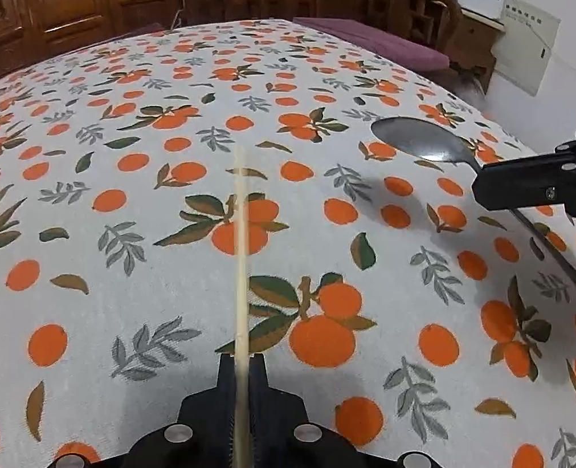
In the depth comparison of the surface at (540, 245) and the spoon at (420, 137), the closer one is the spoon at (420, 137).
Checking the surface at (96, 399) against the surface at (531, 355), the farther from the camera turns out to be the surface at (531, 355).
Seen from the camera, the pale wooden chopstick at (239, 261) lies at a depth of 16.5 cm.
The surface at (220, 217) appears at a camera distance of 18.4 cm.
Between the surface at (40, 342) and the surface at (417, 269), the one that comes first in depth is the surface at (40, 342).
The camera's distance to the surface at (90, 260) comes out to 15.5 cm.
